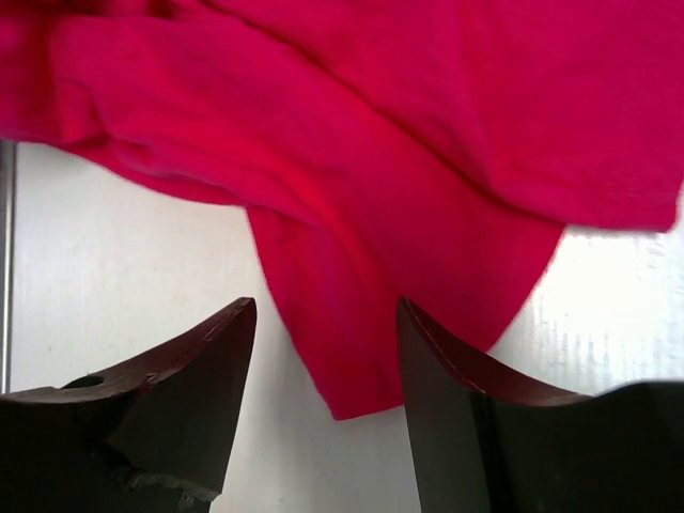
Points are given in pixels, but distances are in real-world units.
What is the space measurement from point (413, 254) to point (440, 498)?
9.9 centimetres

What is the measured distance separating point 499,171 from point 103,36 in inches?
8.17

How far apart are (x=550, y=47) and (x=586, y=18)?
0.64 inches

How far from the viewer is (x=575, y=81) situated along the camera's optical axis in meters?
0.152

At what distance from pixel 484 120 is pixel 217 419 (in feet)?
0.444

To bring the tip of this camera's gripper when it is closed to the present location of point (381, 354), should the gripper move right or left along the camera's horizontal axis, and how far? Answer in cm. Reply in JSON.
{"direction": "right", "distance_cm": 2.3}

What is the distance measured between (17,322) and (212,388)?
0.248 meters

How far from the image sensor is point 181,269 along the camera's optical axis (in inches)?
8.87

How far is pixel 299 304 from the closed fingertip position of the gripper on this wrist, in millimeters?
46

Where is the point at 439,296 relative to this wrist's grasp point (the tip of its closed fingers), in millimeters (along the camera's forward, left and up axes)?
(18, -45, 3)

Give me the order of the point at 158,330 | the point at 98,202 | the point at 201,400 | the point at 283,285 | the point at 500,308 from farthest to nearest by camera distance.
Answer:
the point at 98,202
the point at 158,330
the point at 283,285
the point at 500,308
the point at 201,400

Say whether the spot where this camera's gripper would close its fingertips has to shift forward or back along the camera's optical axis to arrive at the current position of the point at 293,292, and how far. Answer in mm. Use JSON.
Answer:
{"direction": "forward", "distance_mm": 45}

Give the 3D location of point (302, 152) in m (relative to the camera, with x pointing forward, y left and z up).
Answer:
(0.185, 0.017, 0.049)

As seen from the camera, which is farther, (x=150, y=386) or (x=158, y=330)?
(x=158, y=330)

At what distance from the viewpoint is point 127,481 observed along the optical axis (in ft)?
0.217

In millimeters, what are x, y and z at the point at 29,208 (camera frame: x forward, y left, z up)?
(271, 205, 35)

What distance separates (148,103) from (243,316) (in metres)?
0.133

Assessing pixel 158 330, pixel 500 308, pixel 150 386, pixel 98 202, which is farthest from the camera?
pixel 98 202

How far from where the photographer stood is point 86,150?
0.779 feet

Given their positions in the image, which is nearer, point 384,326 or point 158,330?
point 384,326

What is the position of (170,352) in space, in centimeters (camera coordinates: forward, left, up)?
(9.4, 3.9, -2.0)

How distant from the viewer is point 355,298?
0.594ft

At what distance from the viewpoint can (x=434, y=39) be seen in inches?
5.89

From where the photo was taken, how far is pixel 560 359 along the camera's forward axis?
0.161 metres

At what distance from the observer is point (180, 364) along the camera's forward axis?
0.086 meters

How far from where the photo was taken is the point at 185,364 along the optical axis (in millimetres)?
86

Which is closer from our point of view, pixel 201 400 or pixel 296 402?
pixel 201 400
